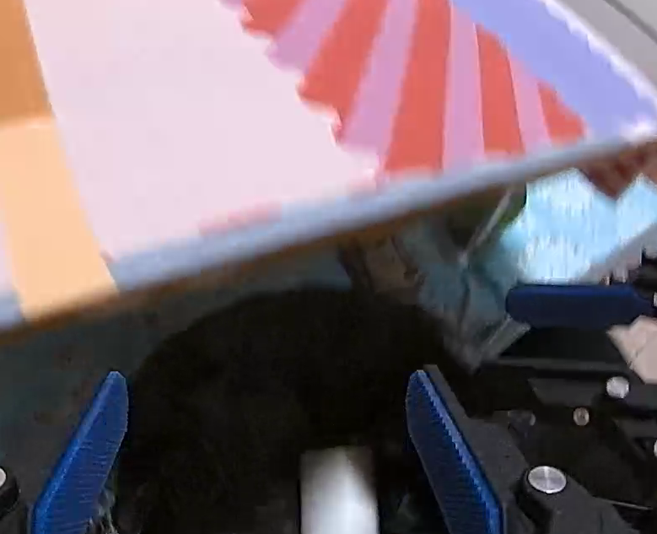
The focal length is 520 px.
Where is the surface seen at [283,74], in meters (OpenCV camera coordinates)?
(-0.018, -0.083, 0.211)

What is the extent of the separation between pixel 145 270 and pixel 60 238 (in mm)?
28

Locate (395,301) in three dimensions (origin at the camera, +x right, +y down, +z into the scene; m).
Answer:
(0.039, 0.020, 0.297)

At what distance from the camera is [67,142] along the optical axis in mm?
154

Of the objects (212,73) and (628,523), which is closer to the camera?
(628,523)

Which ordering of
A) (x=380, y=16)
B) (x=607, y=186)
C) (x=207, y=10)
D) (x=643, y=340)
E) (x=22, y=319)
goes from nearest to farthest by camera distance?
(x=22, y=319) < (x=207, y=10) < (x=380, y=16) < (x=607, y=186) < (x=643, y=340)

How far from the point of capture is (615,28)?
4.746ft

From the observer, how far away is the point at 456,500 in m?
0.086

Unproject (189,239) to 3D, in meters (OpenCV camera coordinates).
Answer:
(-0.040, -0.008, 0.145)

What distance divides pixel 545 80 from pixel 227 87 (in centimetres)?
21.6

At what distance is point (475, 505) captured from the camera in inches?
3.12

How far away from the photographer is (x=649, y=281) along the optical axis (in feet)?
0.571

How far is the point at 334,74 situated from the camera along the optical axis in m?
0.223

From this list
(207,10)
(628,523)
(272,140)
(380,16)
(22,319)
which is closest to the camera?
(628,523)

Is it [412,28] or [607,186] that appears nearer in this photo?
[412,28]

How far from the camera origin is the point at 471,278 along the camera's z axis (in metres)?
0.567

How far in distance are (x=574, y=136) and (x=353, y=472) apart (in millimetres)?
276

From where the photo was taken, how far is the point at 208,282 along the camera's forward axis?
0.479 ft

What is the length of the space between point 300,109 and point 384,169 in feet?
0.138

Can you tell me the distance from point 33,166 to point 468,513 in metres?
0.154

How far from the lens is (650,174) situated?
1.768 meters

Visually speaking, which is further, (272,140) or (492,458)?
(272,140)

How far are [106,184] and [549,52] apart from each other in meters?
0.328
